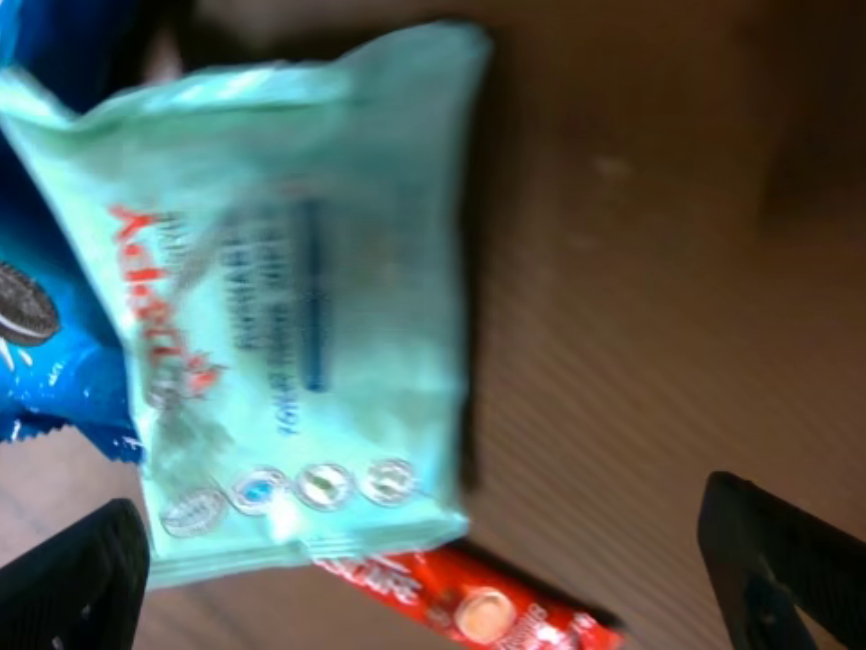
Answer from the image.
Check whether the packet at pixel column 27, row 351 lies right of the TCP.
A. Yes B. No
B.
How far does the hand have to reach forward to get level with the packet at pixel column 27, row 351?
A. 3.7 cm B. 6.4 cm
A.
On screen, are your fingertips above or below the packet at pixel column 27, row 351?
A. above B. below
B.
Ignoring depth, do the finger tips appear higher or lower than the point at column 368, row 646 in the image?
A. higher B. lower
A.
